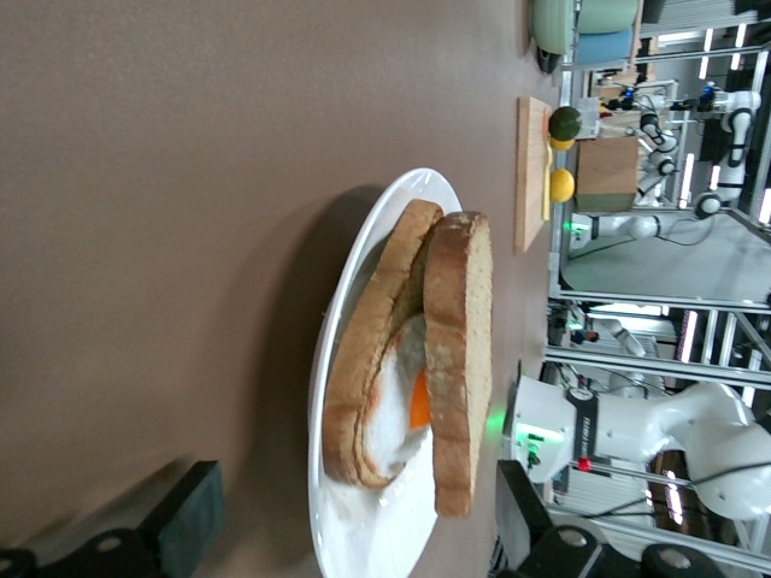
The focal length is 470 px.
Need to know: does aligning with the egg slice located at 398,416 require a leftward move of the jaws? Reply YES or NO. NO
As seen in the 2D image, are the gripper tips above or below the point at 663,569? above
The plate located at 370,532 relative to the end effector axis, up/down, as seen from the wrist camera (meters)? down: 0.064 m
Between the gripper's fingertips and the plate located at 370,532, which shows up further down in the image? the plate located at 370,532
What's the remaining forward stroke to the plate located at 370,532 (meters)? 0.064 m
